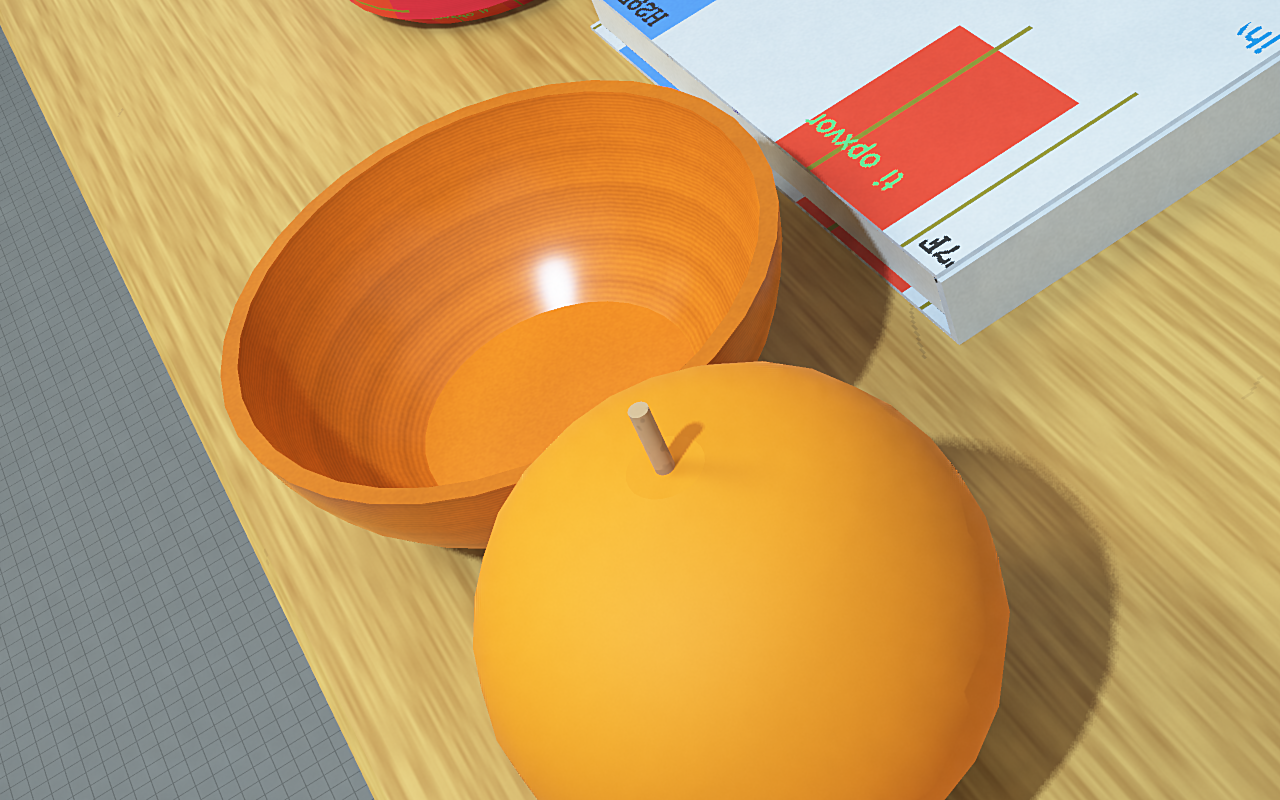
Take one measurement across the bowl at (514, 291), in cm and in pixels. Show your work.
Physical size ≈ 9.2 cm
Edge pixels: (263, 464), (746, 132)
Size in pixels = √((746 - 263)² + (464 - 132)²) = 586 px
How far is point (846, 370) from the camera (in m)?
0.319
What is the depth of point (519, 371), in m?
0.338
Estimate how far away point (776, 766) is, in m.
0.218
